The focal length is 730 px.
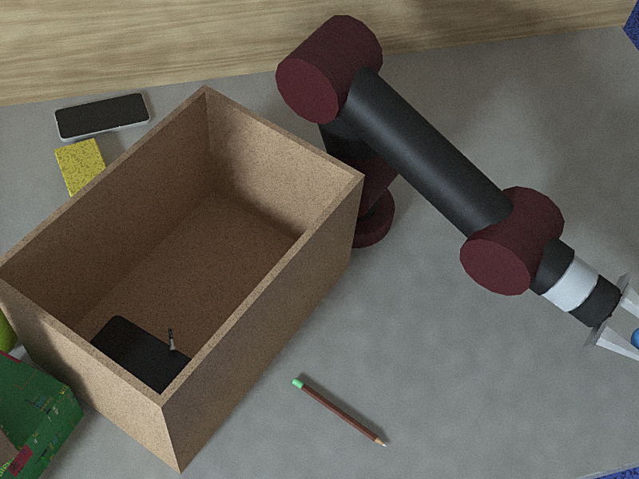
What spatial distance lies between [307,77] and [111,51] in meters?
0.456

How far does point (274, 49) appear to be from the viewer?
1.287 m

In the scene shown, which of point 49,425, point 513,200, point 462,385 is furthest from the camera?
point 462,385

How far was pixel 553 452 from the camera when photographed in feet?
3.129

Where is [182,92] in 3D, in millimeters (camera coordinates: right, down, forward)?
(-241, -260, 1281)

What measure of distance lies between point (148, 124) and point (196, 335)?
16.25 inches

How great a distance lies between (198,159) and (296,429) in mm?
410

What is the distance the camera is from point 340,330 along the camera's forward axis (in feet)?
3.395

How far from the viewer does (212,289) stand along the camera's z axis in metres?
1.055

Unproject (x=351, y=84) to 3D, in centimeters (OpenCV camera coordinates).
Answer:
(4.1, -19.5, 91.3)

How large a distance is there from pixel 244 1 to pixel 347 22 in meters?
0.322

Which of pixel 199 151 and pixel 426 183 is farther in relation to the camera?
pixel 199 151

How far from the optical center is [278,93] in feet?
4.253

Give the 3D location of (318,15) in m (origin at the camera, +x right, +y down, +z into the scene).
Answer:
(-0.002, -0.386, 1.251)

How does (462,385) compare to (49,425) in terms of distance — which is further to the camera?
(462,385)

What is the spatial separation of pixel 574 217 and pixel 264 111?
1.805ft

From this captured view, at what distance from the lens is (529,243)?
902mm

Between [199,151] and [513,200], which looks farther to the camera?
[199,151]

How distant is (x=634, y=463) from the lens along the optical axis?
3.131 feet

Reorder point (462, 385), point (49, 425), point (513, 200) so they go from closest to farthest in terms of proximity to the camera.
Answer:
1. point (49, 425)
2. point (513, 200)
3. point (462, 385)

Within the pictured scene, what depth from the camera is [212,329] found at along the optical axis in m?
1.019

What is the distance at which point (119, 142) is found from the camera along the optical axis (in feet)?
3.956

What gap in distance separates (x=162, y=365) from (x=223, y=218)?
26.1cm
